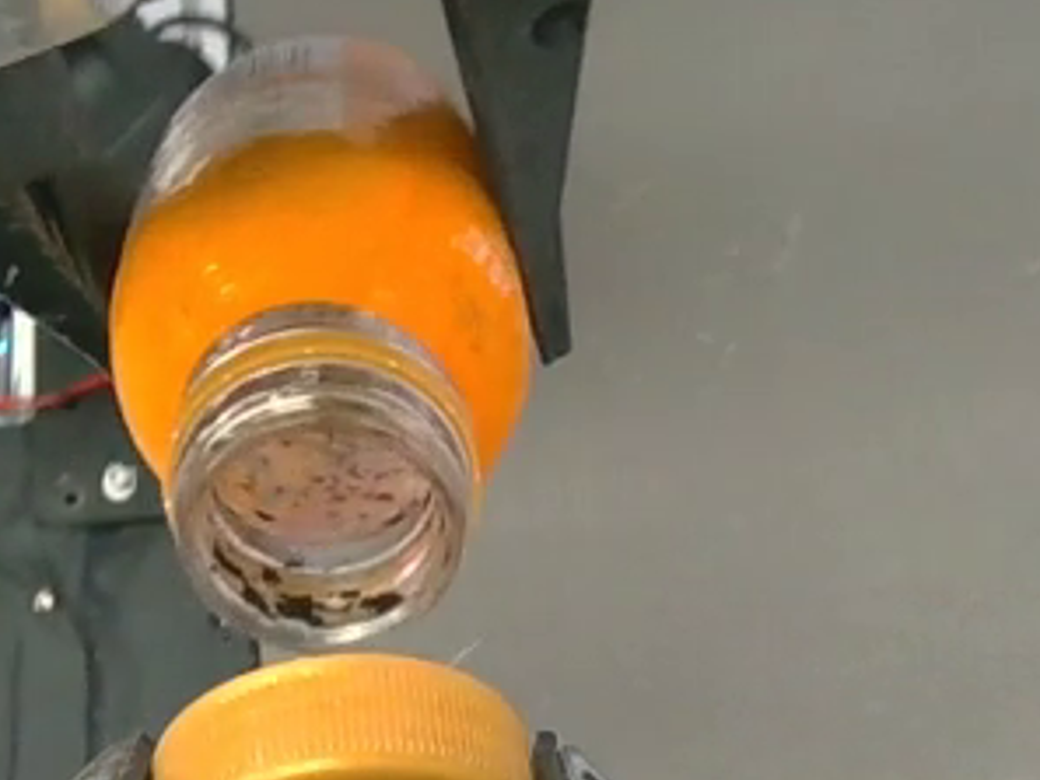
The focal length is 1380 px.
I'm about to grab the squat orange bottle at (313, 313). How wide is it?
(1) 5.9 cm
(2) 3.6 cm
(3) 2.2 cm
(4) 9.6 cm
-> 1
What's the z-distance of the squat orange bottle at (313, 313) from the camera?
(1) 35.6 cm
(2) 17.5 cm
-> 2
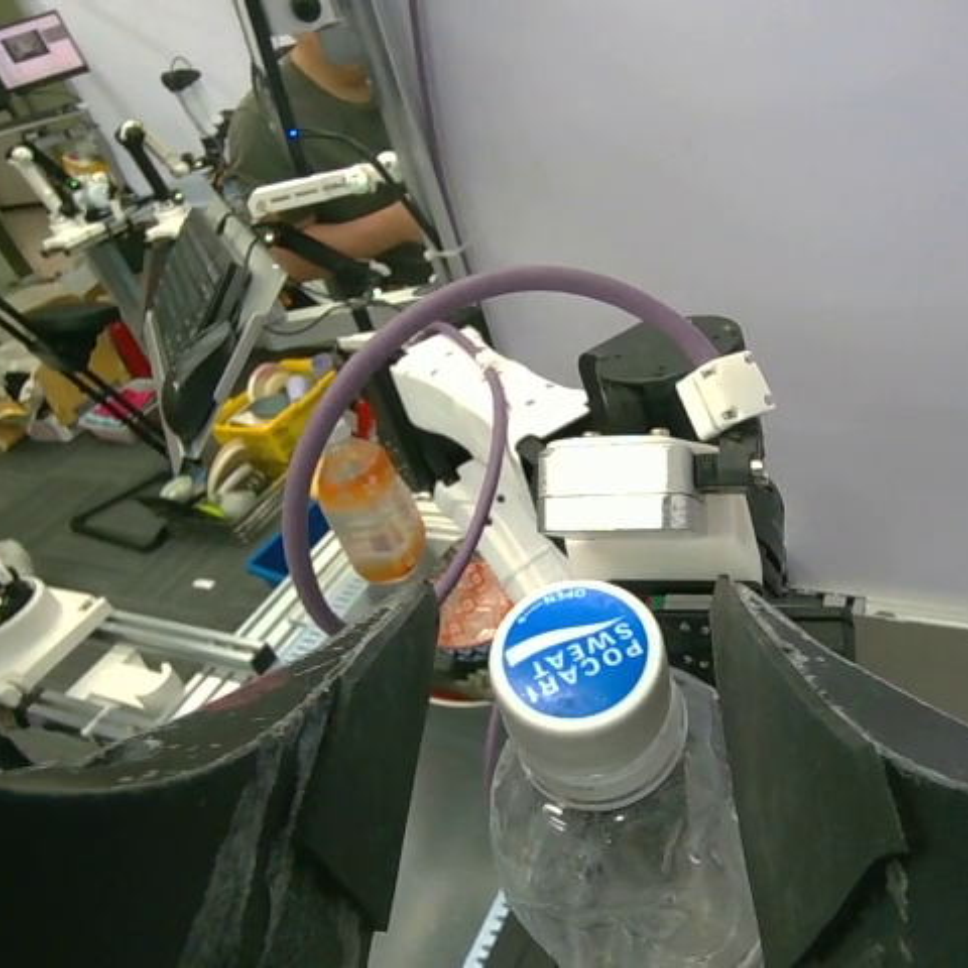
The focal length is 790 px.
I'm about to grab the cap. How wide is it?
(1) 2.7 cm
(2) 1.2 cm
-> 1
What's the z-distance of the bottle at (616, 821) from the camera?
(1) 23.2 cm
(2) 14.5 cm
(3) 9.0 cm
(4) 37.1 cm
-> 2
